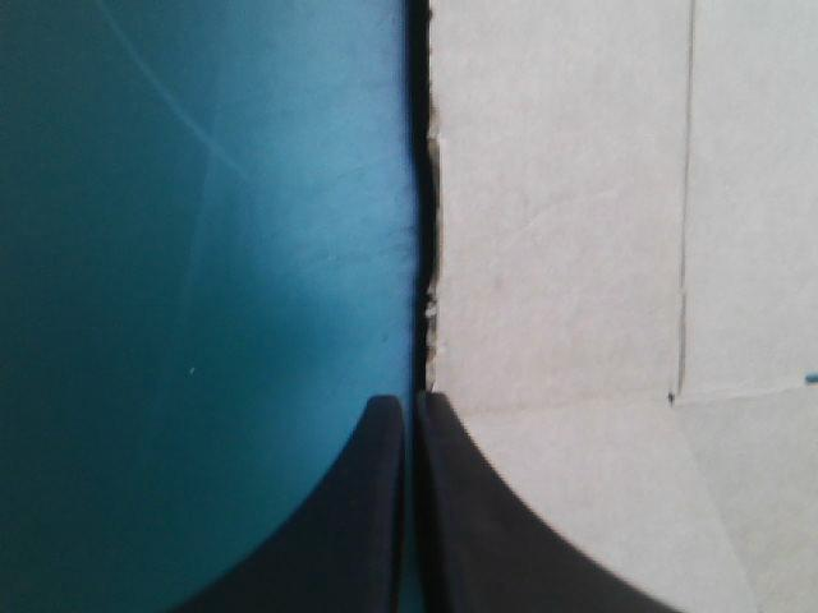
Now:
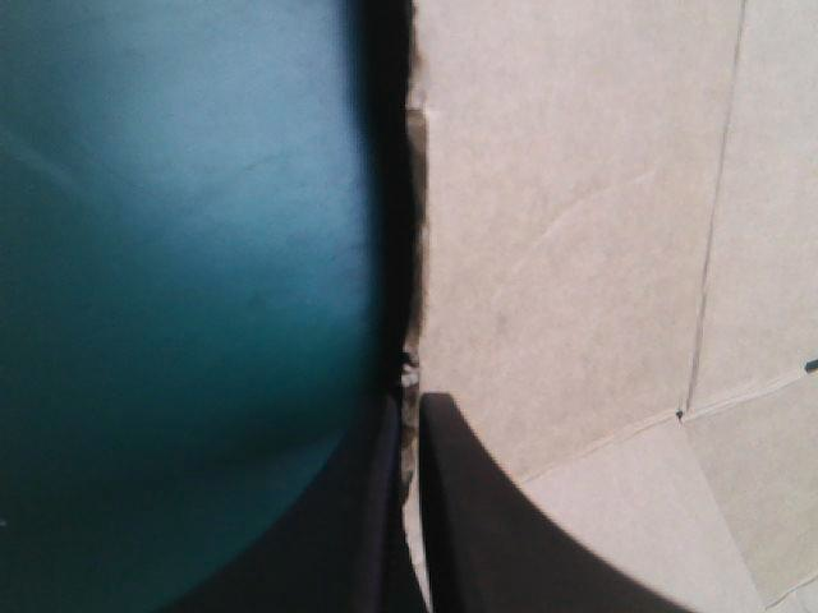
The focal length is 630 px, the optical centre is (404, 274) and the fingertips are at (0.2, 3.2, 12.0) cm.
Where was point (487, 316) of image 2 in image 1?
[487, 277]
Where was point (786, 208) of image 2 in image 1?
[760, 234]
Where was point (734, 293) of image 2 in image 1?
[714, 299]
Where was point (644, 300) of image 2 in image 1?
[621, 289]
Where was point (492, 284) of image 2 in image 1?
[489, 255]
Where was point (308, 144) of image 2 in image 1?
[376, 164]
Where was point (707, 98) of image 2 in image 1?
[662, 140]
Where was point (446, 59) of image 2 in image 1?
[451, 109]
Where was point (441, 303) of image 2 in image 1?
[451, 262]
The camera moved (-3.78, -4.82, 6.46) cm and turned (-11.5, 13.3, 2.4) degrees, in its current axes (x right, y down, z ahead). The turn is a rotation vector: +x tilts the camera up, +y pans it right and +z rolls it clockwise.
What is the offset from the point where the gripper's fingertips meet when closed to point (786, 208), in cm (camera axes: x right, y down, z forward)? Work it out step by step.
Same point in image 1: (760, 234)
Lens distortion: small
With the camera's turn undone = (760, 234) rotated by (11.5, -13.3, -2.4) degrees = (590, 102)
Parallax in x = 590 − 786 = -196 px
Pixels from centre = 590 − 404 = 186 px
Depth = (focal length × move right − pixels from centre × move ahead) / parallax = (630 × (-3.78) − 186 × 6.46) / (-196) = (-2381.4 − 1201.56) / (-196) = -3582.96 / (-196) = 18.3 cm
Right of the camera = (x − centre x) × depth / focal length = (786 − 404) × 18.3 / 630 = 11.1 cm
Down from the camera = (y − centre y) × depth / focal length = (208 − 274) × 18.3 / 630 = -1.9 cm
Offset = (right, down, depth) − fingertips = (11.1, -1.9, 18.3) − (0.2, 3.2, 12.0) = (10.9, -5.1, 6.3) cm
Is that point where the fingertips would close? no
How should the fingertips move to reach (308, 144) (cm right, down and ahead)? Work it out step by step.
Same point in image 1: (376, 164)
Lens distortion: small
With the camera's turn undone = (376, 164) rotated by (11.5, -13.3, -2.4) degrees = (210, 24)
Parallax in y = 24 − 144 = -120 px
Pixels from centre = 24 − 274 = -250 px
Depth = (focal length × move down − pixels from centre × move ahead) / parallax = (630 × (-4.82) − (-250) × 6.46) / (-120) = (-3036.6 − (-1615)) / (-120) = -1421.6 / (-120) = 11.8 cm
Right of the camera = (x − centre x) × depth / focal length = (308 − 404) × 11.8 / 630 = -1.8 cm
Down from the camera = (y − centre y) × depth / focal length = (144 − 274) × 11.8 / 630 = -2.4 cm
Offset = (right, down, depth) − fingertips = (-1.8, -2.4, 11.8) − (0.2, 3.2, 12.0) = (-2.0, -5.6, -0.2) cm
Is that point where the fingertips would close? no
